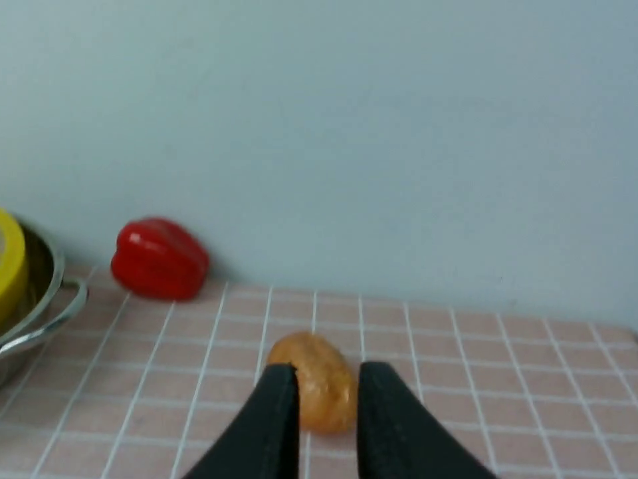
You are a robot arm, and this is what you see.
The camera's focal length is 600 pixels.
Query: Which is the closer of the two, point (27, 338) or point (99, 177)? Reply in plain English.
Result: point (27, 338)
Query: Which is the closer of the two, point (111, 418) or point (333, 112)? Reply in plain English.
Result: point (111, 418)
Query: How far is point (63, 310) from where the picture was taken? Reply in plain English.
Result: That's 47.7 cm.
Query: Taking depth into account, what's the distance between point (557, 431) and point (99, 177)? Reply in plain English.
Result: Close to 49.2 cm.
